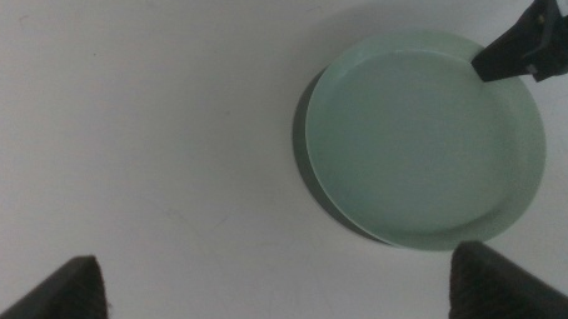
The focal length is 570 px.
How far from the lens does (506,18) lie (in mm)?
593

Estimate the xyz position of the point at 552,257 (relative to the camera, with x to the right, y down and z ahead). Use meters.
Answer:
(0.229, 0.083, 0.498)

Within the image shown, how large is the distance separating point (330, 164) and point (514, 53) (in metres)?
0.171

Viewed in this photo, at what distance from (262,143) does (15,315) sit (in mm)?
417

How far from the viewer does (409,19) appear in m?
0.579

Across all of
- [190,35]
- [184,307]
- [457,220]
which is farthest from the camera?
[190,35]

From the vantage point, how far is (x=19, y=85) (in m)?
0.494

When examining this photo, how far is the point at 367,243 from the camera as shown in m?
0.481

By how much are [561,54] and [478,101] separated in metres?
0.143

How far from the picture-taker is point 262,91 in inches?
20.70

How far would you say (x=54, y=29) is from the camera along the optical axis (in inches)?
20.55

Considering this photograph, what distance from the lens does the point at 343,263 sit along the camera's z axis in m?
0.473

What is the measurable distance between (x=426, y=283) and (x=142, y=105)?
0.945ft

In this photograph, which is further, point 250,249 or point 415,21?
point 415,21

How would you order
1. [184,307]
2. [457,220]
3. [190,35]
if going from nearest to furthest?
[184,307]
[457,220]
[190,35]

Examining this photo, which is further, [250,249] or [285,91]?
[285,91]

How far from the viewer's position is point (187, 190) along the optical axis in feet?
1.574

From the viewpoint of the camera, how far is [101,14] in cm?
53.7

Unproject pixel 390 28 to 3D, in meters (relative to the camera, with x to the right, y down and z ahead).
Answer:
(0.107, -0.132, 0.572)

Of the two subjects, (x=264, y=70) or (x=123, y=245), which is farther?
(x=264, y=70)

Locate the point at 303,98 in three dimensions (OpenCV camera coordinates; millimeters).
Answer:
(18, -57, 528)

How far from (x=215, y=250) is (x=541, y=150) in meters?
0.304

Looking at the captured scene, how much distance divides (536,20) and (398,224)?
0.191 metres
